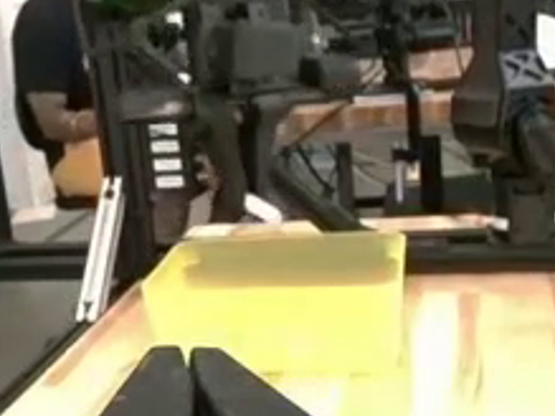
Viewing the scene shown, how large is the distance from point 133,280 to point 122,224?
0.188ft

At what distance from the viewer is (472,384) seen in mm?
557

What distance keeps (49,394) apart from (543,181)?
44.4 cm

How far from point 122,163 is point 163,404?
2.389ft

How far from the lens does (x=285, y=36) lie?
587mm

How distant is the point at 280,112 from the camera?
0.625 metres

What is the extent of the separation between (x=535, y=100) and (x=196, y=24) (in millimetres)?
290

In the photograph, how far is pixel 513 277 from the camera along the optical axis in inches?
28.99

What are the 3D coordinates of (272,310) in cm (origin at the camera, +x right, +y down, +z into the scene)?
(-0.5, 7.1, 57.4)

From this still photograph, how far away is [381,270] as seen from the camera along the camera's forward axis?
643 mm

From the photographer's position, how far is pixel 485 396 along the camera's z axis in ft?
1.773

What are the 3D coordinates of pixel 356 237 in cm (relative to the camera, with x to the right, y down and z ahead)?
(5.8, 2.3, 65.9)

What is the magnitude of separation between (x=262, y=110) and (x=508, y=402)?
0.256 meters

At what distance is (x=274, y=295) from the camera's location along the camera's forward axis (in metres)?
0.570

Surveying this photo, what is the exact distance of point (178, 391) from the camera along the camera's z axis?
89 mm

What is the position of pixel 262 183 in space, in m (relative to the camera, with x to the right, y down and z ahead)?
(-0.014, -0.018, 0.631)

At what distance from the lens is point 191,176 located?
2.698ft
